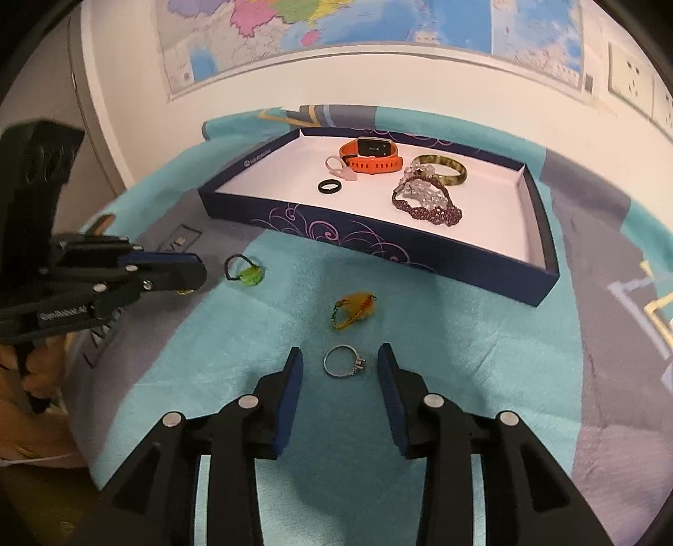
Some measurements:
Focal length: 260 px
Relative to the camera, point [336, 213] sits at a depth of 0.16 meters.
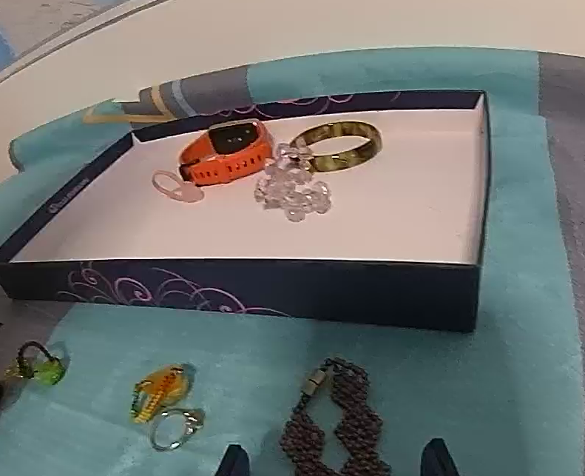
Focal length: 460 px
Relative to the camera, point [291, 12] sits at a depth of 0.38 meters.
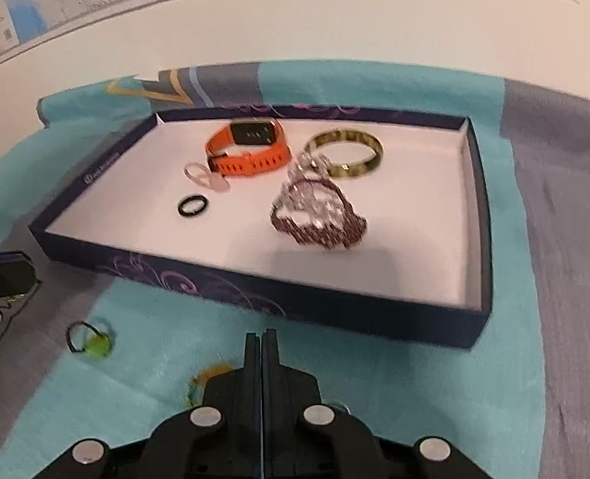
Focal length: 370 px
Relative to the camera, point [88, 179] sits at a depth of 0.28 meters.
